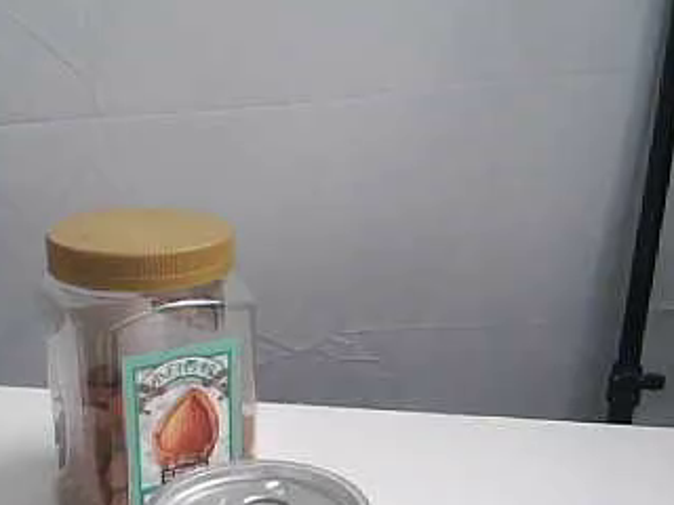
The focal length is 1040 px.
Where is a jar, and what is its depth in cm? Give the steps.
Pixel: (150, 310)
Endpoints: (49, 381), (253, 376)
Size in pixels = √((253 − 49)² + (381 − 376)²) = 204 px
Actual size ≈ 10.7 cm
Depth = focal length × actual size / size in pixels = 1040 × 10.7 / 204 = 54.5 cm
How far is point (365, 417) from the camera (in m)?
0.699
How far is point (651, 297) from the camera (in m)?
0.950
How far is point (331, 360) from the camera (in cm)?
100.1
